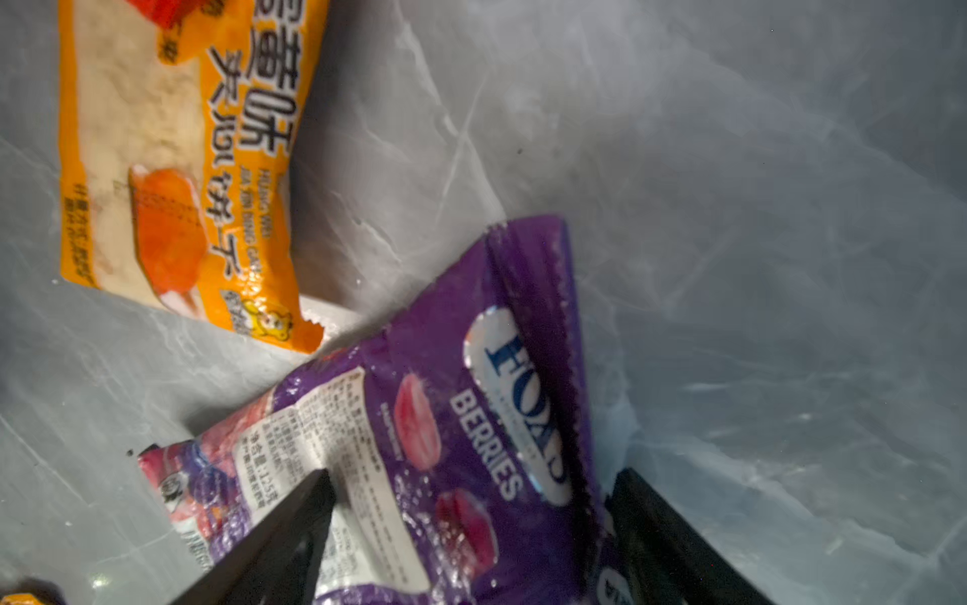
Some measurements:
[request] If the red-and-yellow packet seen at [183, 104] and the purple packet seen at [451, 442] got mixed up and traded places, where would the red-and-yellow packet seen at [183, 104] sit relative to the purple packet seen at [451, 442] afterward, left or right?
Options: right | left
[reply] right
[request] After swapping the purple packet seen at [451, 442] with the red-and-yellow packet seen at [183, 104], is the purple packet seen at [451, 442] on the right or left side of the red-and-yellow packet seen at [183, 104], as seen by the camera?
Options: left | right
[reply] left
